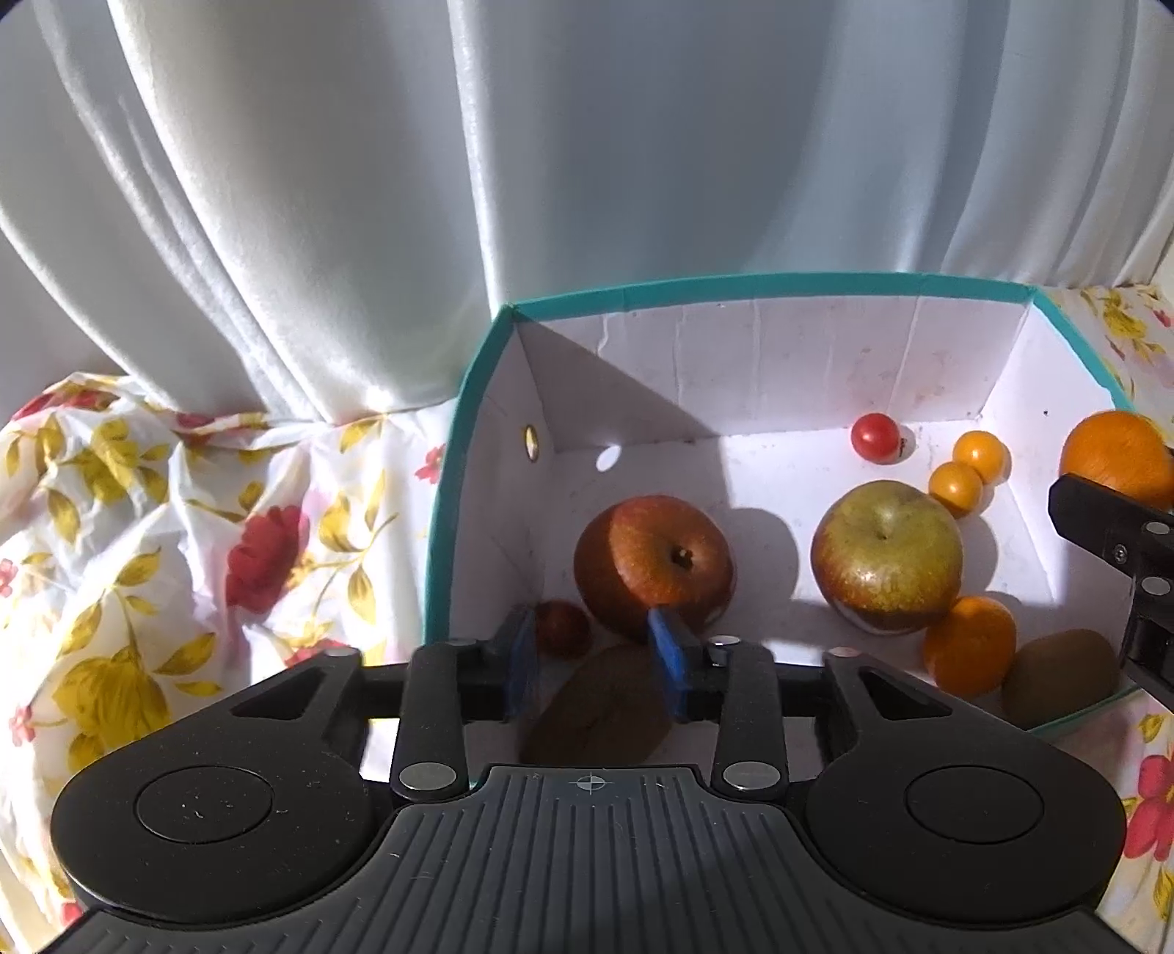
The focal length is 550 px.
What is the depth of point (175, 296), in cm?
26.9
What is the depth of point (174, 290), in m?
0.27
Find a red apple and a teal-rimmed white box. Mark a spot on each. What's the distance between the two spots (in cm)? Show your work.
Red apple: at (654, 562), depth ≈ 21.0 cm
Teal-rimmed white box: at (734, 283), depth ≈ 23.1 cm
Difference across the image ≈ 12.8 cm
Depth difference = 23.1 - 21.0 = 2.1 cm
Total distance = √(difference across the image² + depth difference²) = √(12.8² + 2.1²) = 13.0 cm
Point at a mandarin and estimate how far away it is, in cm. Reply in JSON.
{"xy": [969, 646], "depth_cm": 18.1}
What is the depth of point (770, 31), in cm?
20.3
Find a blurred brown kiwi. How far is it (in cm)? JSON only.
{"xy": [595, 709], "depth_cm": 19.5}
